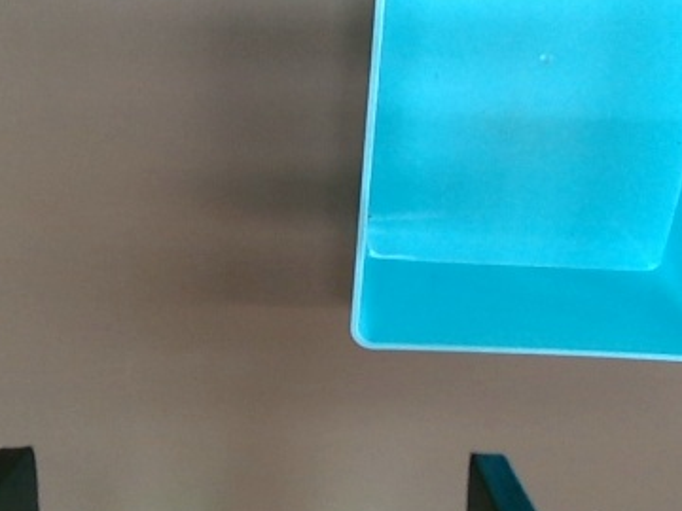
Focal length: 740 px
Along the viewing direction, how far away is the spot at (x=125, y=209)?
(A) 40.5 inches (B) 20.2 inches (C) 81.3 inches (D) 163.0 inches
B
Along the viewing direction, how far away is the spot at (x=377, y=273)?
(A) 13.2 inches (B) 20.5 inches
B
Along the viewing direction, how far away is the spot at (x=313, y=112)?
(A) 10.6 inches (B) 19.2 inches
B
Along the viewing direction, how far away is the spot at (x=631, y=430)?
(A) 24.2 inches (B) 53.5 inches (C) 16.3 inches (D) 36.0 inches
A
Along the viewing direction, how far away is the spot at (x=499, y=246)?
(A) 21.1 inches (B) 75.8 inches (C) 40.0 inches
A
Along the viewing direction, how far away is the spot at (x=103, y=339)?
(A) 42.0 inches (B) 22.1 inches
B
